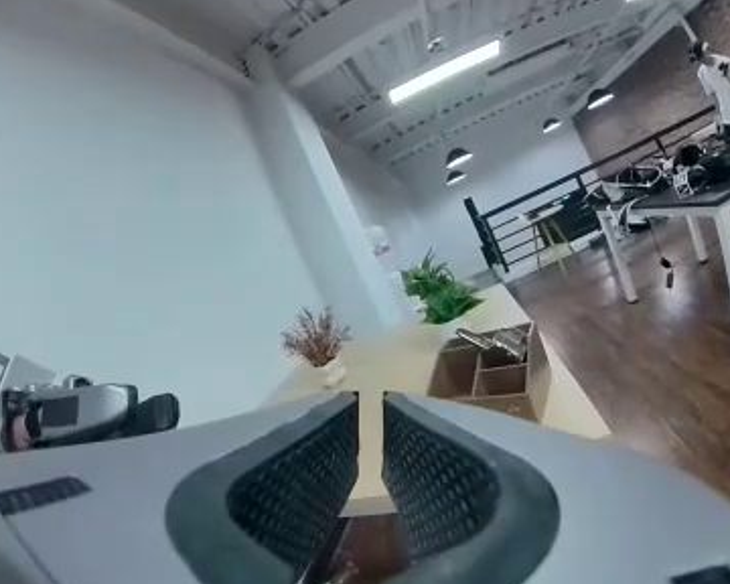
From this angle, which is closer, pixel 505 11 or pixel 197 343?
pixel 197 343

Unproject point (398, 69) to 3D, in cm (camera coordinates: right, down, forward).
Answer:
(38.1, -251.8, 291.9)

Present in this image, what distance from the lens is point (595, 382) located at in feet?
4.56

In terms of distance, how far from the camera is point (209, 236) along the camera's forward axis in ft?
4.06

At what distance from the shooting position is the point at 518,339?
49.7cm

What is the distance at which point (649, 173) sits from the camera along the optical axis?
1.25 metres

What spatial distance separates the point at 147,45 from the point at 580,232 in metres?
4.50

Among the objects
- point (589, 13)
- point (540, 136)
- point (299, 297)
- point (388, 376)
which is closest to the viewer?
point (388, 376)

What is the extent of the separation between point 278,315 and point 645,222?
13.436 ft

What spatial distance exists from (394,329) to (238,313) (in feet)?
2.21

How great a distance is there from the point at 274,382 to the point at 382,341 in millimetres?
500

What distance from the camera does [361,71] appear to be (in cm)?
271.3

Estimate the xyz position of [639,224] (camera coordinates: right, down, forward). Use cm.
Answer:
(328.5, -69.1, 284.8)

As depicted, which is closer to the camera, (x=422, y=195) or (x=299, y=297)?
(x=299, y=297)

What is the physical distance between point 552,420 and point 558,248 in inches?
134.04

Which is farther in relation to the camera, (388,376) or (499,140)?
(499,140)

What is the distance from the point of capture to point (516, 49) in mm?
2859

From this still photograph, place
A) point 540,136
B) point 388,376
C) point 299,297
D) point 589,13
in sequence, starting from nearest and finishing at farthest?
point 388,376
point 299,297
point 589,13
point 540,136

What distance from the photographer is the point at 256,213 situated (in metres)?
1.60

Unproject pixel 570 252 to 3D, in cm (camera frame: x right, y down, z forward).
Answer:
(249.3, -41.1, 326.9)

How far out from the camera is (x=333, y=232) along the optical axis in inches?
75.31

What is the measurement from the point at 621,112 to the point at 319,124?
5.26 m

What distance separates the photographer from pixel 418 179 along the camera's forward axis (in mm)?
4882
